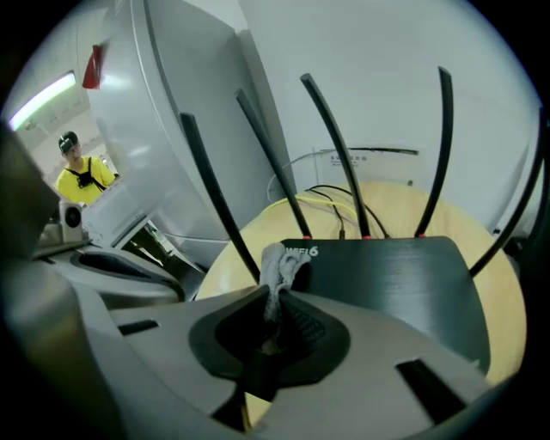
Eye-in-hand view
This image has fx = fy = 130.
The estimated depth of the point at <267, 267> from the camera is 12.0 centimetres.
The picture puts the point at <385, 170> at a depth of 28.7 centimetres.
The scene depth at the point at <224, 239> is 34.7 centimetres.
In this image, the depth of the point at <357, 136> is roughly 29.5 centimetres.
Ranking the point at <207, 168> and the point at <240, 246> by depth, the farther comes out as the point at <240, 246>.
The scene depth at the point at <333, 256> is 13.9 centimetres.
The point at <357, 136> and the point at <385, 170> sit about 12.6 centimetres from each other.
